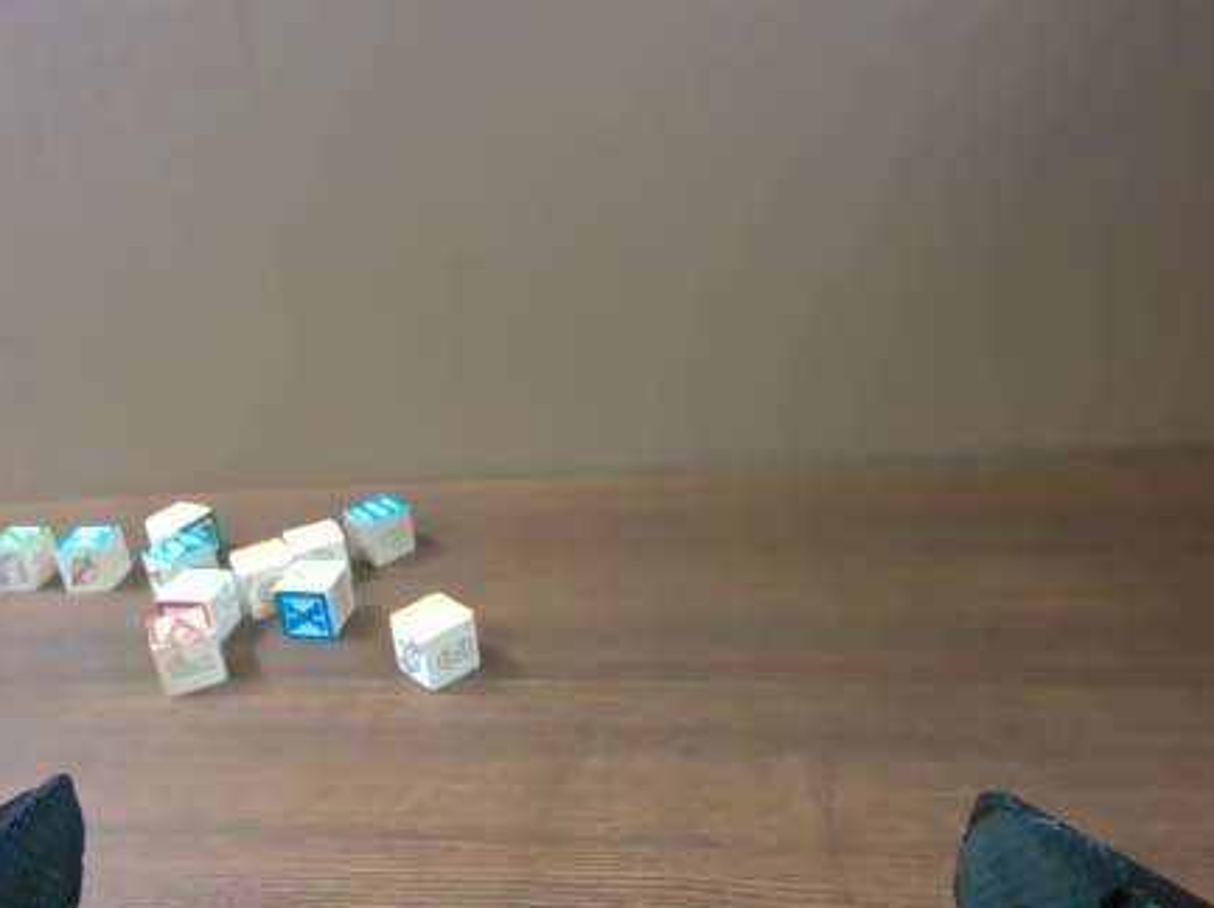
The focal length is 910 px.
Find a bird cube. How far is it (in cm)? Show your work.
Pixel: (315, 589)
Edges: (315, 561), (315, 640)
Size in the image = 640 - 561 = 79 px
Real size: about 4.1 cm
Distance from the camera = focal length * real size / size in the image = 910 * 4.1 / 79 = 47.2 cm
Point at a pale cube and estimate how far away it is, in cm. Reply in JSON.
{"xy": [264, 559], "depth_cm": 49.9}
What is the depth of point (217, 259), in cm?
60.1
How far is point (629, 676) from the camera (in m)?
0.422
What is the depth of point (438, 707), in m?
0.413
